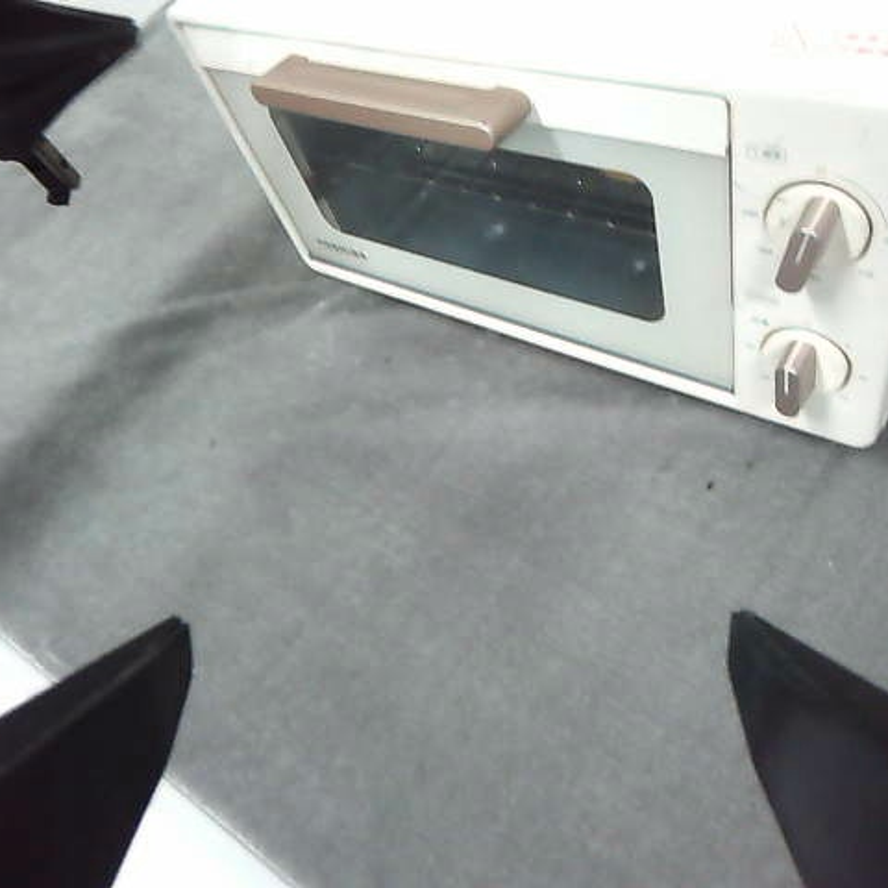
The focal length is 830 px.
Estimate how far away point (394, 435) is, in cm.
49.1
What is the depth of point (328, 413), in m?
0.51
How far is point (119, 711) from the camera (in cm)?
10.0
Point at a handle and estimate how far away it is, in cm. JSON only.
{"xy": [420, 110], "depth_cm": 33.5}
